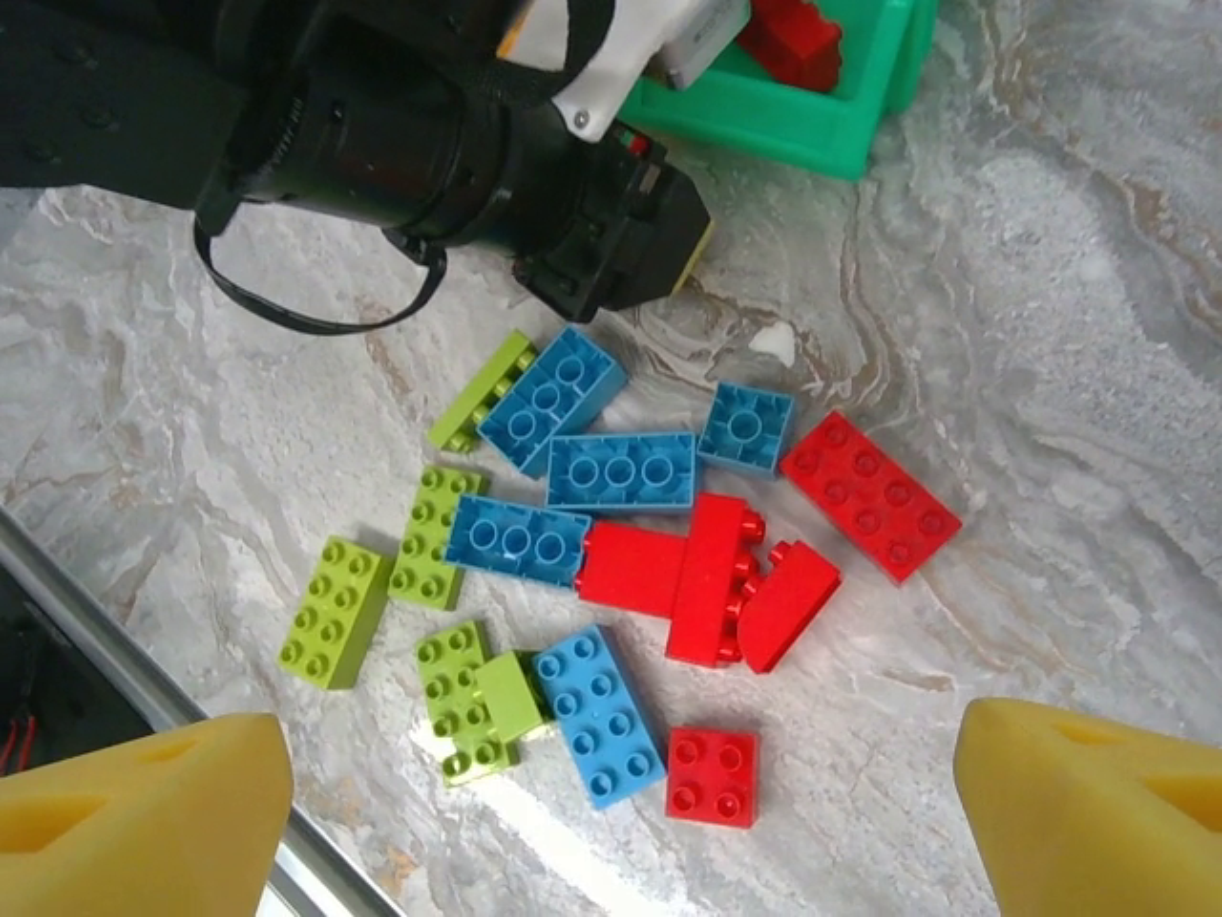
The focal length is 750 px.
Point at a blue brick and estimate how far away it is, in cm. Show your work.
Location: (583, 677)
Endpoints: (566, 641), (634, 791)
Span in the image = √((634 - 566)² + (791 - 641)²) = 165 px
Actual span ≈ 6.2 cm
Distance from the camera = focal length · actual span / span in the image = 750 · 6.2 / 165 = 28.2 cm
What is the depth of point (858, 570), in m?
0.29
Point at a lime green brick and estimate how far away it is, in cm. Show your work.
Location: (337, 619)
Endpoints: (311, 681), (365, 551)
Span in the image = √((365 - 311)² + (681 - 551)²) = 141 px
Actual span ≈ 6.2 cm
Distance from the camera = focal length · actual span / span in the image = 750 · 6.2 / 141 = 33.0 cm
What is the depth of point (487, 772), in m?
0.31
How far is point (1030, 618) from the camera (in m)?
0.27
